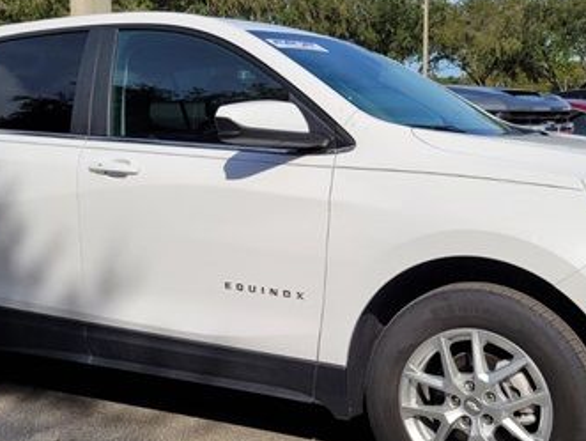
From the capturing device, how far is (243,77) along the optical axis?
140 inches

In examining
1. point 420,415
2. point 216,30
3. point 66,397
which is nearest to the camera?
point 420,415

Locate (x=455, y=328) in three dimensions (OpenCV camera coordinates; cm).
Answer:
(57, 38, 297)

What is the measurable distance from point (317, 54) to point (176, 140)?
0.72 meters

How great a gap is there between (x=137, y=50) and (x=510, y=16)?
44.7 meters

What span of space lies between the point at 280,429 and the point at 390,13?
42.4 metres

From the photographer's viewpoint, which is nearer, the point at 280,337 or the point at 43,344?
the point at 280,337

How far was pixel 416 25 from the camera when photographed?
4513 cm

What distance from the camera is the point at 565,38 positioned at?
146ft

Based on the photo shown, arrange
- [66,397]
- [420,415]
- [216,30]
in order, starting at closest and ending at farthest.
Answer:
[420,415] → [216,30] → [66,397]

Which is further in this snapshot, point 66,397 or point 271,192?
point 66,397

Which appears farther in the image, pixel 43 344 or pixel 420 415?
pixel 43 344

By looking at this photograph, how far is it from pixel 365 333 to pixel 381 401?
257 mm

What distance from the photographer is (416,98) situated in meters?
3.83

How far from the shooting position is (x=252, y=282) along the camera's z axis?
3.34 meters

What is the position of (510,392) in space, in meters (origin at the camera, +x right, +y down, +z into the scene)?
(0.75, 0.59, 2.93)

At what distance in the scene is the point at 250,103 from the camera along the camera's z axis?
3198mm

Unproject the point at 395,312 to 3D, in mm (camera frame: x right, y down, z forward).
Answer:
(388, 348, 3222)

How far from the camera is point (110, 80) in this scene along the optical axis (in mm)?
3842

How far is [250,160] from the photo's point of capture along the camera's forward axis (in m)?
3.36

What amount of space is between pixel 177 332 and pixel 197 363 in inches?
6.1

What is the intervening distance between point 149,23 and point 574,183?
1.98 metres

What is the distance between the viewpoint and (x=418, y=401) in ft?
10.1
